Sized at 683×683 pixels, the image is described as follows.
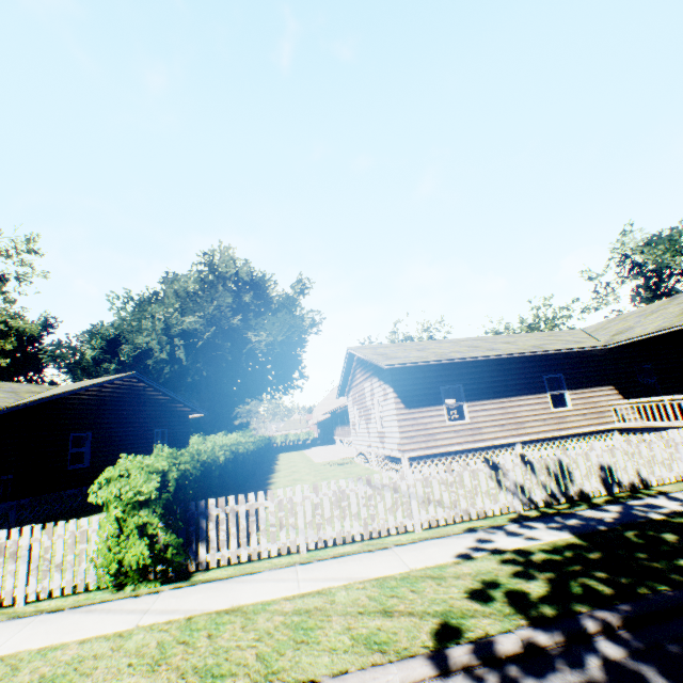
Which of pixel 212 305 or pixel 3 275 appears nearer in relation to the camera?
pixel 3 275

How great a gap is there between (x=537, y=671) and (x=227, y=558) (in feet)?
19.8

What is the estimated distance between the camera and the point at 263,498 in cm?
710

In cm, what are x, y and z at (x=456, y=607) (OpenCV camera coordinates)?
(141, 326, 419)

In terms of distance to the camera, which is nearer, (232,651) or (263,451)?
(232,651)

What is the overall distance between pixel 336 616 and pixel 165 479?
13.9 ft

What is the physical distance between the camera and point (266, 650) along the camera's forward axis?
12.5 feet

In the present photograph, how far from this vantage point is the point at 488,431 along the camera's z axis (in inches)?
563

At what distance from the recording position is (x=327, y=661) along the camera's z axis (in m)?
3.51

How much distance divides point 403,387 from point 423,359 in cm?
149

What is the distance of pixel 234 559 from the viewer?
674 cm

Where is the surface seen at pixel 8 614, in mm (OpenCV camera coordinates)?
(-5661, 4628, 5797)

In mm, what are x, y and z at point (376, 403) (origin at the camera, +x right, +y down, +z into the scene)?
(1723, 3102, 16969)

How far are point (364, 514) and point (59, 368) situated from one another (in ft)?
142

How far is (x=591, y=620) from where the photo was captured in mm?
3645

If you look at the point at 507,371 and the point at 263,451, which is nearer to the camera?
the point at 507,371

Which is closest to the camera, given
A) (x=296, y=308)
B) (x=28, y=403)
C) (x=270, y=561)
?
(x=270, y=561)

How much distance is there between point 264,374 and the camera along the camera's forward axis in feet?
150

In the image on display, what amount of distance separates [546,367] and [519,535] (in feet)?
37.1

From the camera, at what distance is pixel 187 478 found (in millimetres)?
7566

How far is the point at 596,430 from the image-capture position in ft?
49.9

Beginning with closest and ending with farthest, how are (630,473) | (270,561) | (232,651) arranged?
1. (232,651)
2. (270,561)
3. (630,473)

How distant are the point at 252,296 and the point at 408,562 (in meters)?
43.9
